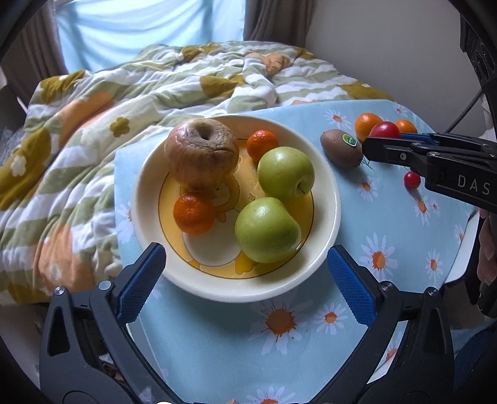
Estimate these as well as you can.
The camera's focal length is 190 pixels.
how far between the red cherry tomato seen at x=411, y=178 and the green apple seen at x=268, y=235
Answer in cm.

27

3 centimetres: is the green apple seen at x=268, y=235 wider than that?

Yes.

Of the kiwi seen at x=342, y=149 and the green apple seen at x=268, y=235, which has the smaller depth?

green apple

If I'm looking through this camera, how far away is the bowl seen at x=207, y=264 (cm)?

16

